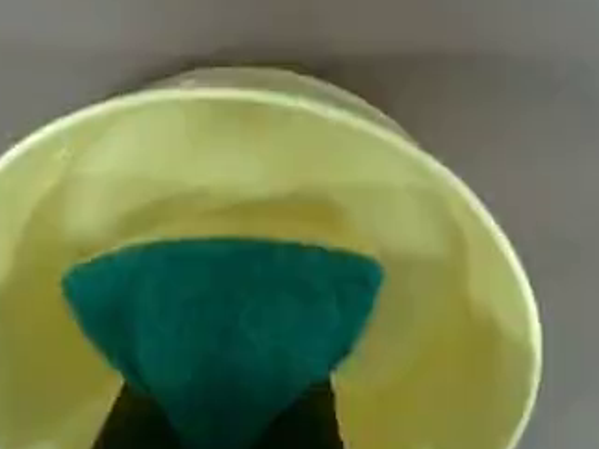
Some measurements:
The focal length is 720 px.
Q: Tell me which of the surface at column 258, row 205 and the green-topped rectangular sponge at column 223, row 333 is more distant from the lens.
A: When the surface at column 258, row 205 and the green-topped rectangular sponge at column 223, row 333 are compared by camera distance, the farther is the surface at column 258, row 205.
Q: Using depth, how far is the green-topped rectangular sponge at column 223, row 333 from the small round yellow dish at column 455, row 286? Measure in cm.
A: The real-world distance between the green-topped rectangular sponge at column 223, row 333 and the small round yellow dish at column 455, row 286 is approximately 6.3 centimeters.
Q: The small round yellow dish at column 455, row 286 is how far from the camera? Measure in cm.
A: The small round yellow dish at column 455, row 286 appears at a camera distance of 16.7 centimeters.
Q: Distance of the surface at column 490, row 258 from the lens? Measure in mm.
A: Relative to the camera, the surface at column 490, row 258 sits at a depth of 143 millimeters.
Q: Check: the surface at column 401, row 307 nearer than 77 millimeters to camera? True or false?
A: False
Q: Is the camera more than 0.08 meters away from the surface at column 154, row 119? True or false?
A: True
